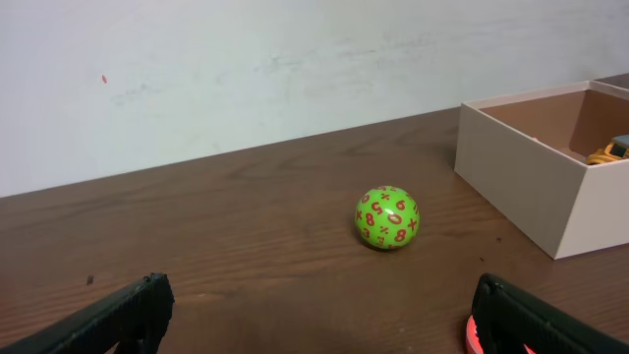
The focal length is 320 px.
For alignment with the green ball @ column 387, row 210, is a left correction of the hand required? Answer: no
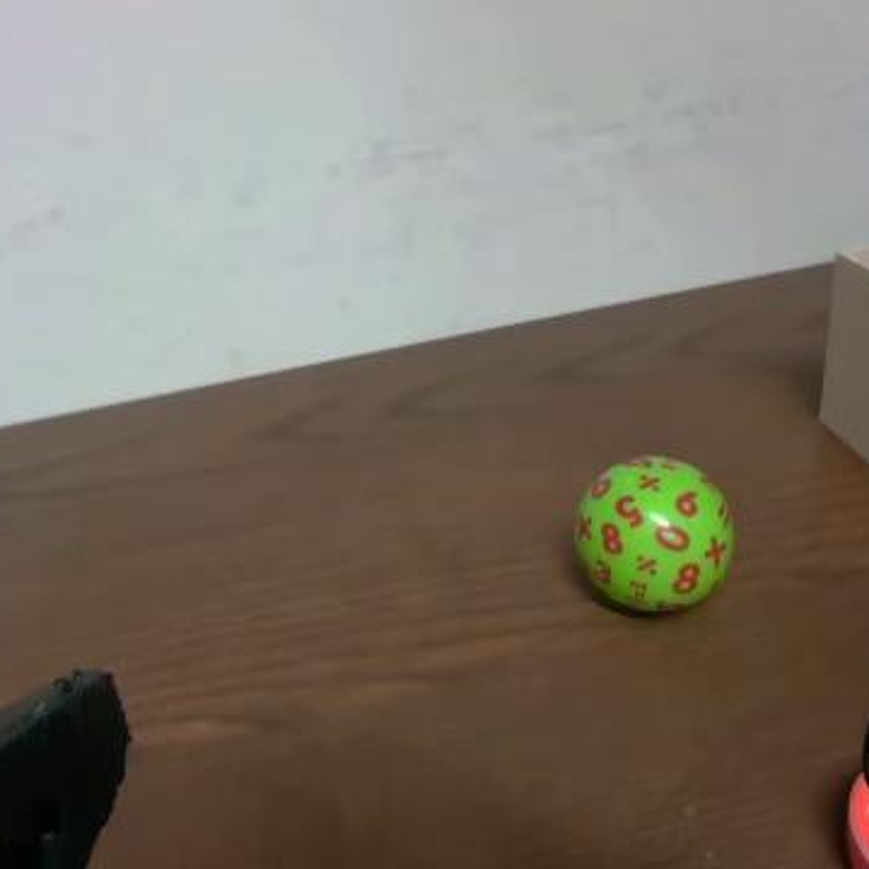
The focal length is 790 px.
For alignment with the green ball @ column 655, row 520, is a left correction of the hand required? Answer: no
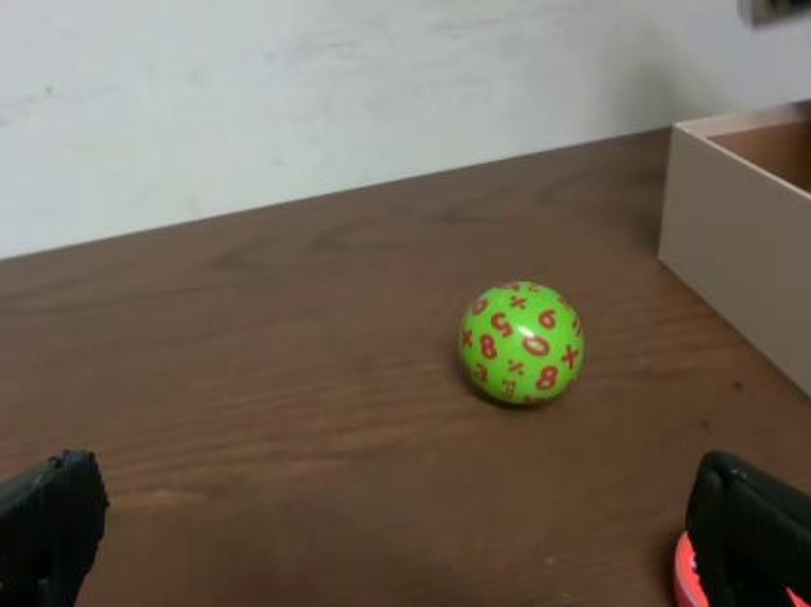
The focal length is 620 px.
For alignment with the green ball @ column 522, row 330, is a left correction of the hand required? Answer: no
